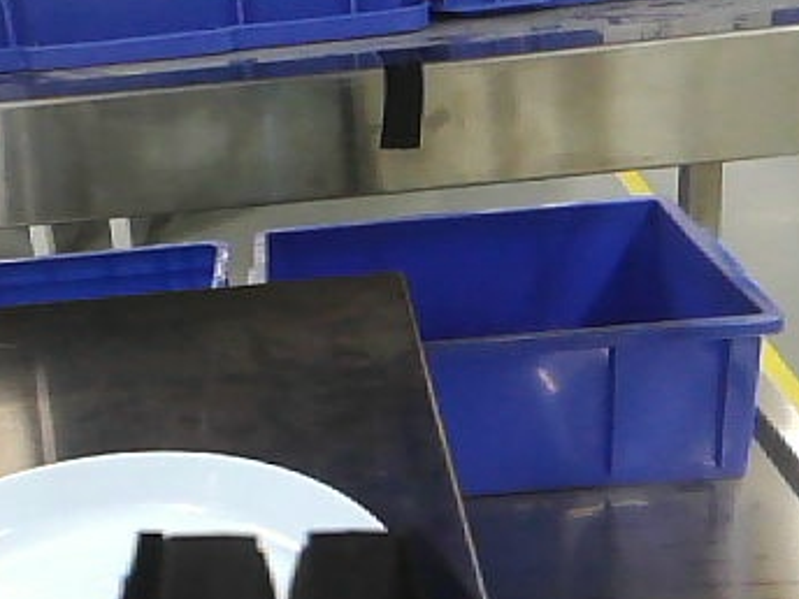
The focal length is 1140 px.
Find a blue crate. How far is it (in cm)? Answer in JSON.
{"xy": [579, 284], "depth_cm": 115.7}
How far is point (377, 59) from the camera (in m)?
0.528
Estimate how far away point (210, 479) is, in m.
0.384
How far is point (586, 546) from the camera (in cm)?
104.9
